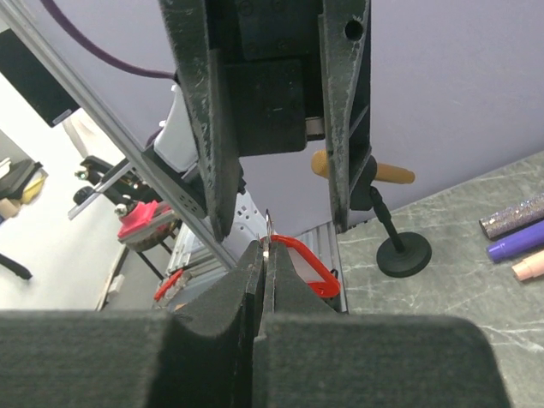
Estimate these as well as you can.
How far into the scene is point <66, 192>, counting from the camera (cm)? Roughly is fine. 307 cm.
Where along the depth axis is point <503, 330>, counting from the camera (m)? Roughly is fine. It's roughly 0.55 m from the lens.
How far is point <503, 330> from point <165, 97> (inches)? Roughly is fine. Around 29 in, point to point.
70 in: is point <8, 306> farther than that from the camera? yes
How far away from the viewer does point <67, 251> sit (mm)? Looks like 2844 mm.
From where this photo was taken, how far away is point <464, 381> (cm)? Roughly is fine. Depth: 3 cm.
